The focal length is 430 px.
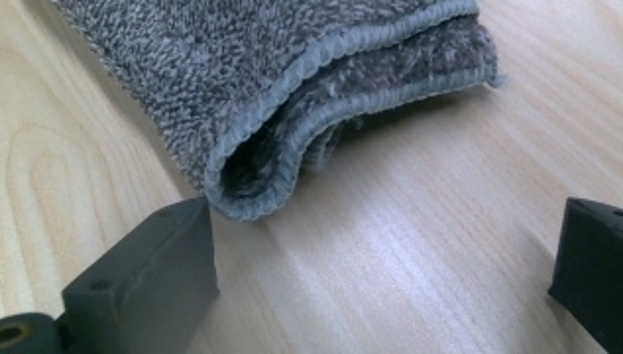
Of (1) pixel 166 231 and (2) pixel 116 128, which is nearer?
(1) pixel 166 231

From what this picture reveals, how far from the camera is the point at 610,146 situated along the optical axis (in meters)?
0.12

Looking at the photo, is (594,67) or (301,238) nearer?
(301,238)

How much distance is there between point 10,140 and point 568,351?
16.0 cm

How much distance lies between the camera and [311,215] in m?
0.11

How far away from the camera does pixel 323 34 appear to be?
3.67 inches

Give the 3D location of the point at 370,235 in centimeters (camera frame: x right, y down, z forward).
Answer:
(1.5, 1.5, 10.9)

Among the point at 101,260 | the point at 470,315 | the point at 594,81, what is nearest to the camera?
the point at 101,260

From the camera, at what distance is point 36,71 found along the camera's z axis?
0.15m

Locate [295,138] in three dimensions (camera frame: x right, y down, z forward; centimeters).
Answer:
(-0.3, -0.7, 8.5)

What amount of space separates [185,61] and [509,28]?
107 mm

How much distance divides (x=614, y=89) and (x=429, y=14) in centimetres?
7.7

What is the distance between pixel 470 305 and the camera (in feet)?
0.32

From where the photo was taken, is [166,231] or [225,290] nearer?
[166,231]

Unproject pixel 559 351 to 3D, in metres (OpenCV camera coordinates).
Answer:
(0.056, 0.039, 0.090)

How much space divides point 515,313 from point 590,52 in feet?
0.31

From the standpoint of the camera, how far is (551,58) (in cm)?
13.4

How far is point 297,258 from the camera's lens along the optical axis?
107mm

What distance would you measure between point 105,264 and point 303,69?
0.05 meters

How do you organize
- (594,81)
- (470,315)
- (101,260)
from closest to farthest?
1. (101,260)
2. (470,315)
3. (594,81)

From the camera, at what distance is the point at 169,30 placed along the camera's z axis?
0.12 meters

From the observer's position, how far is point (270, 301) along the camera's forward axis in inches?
4.03
